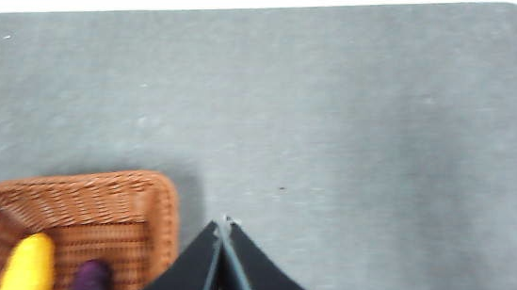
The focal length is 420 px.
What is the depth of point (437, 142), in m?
0.496
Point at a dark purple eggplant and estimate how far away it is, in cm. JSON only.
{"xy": [89, 282], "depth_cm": 37.9}
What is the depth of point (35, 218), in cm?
43.3
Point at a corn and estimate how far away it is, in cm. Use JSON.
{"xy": [24, 275], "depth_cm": 38.3}
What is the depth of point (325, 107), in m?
0.522
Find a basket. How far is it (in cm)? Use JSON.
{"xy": [68, 207], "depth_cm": 43.0}
